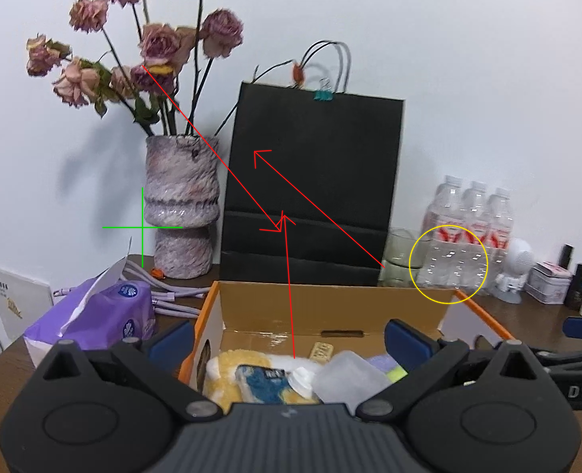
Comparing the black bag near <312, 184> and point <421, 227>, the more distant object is point <421, 227>.
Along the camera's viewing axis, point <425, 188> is 540 millimeters out.
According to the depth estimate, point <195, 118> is 521 millimeters from the camera.
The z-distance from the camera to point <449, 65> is 464 millimeters.
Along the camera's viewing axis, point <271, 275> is 472 millimeters out.
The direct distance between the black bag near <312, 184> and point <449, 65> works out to 391 millimeters.
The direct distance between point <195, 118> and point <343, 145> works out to 291 millimeters.
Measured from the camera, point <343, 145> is 425 millimeters away.
